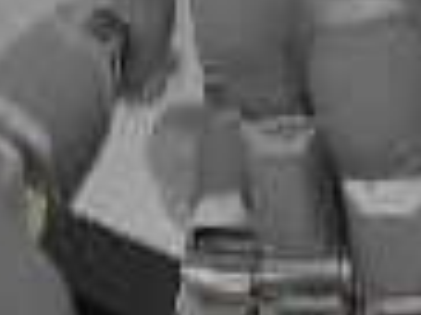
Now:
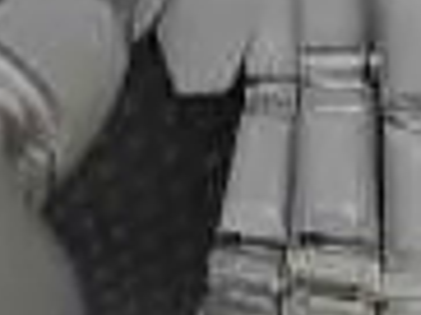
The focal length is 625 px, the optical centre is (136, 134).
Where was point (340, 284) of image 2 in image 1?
moved
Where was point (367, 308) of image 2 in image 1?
moved
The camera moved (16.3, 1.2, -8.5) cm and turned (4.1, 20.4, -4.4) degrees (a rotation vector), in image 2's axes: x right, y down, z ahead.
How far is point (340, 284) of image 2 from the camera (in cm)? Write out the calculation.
Same point in image 1: it moved, so can't triangulate
Estimated depth: about 9.8 cm
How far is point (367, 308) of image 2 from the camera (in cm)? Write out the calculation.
Same point in image 1: it moved, so can't triangulate
Estimated depth: about 9.6 cm
